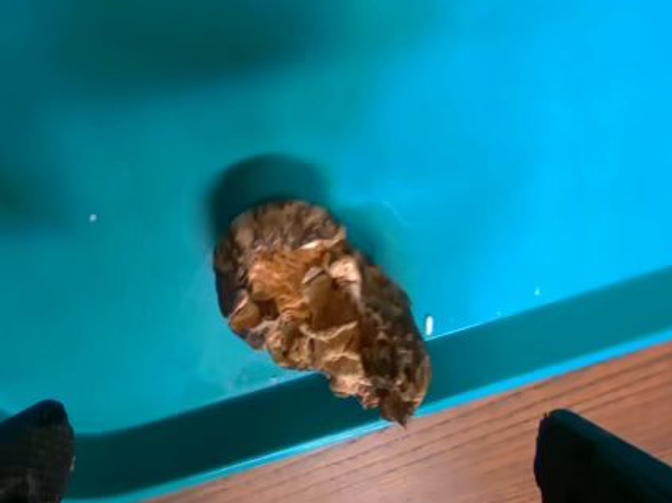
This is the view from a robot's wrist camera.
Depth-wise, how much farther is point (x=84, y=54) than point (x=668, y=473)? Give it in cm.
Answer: Around 3.0 centimeters
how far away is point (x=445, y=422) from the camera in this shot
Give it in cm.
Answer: Around 18.0 centimeters
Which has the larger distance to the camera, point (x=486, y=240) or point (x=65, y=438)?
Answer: Point (x=486, y=240)
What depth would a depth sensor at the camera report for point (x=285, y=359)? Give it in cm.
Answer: Around 12.7 centimeters
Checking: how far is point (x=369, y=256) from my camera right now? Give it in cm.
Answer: Around 13.8 centimeters
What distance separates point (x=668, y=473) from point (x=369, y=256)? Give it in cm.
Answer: Around 8.1 centimeters
